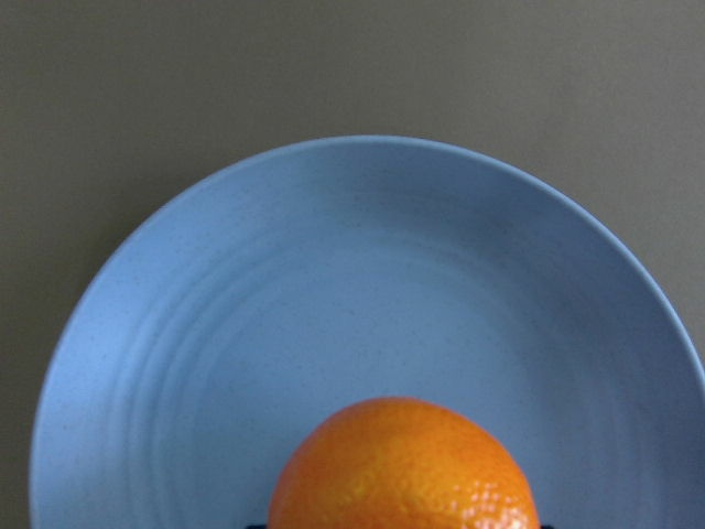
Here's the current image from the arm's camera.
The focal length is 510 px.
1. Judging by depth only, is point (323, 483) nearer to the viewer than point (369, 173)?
Yes.
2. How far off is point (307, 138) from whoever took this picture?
Approximately 20.3 centimetres.
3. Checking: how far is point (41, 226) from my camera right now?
Approximately 20.6 centimetres.
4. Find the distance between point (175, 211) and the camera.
Approximately 17.6 centimetres.
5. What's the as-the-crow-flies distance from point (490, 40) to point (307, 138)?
Approximately 8.2 centimetres.
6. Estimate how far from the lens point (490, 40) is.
Approximately 20.2 centimetres.
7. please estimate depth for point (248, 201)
Approximately 18.1 centimetres.
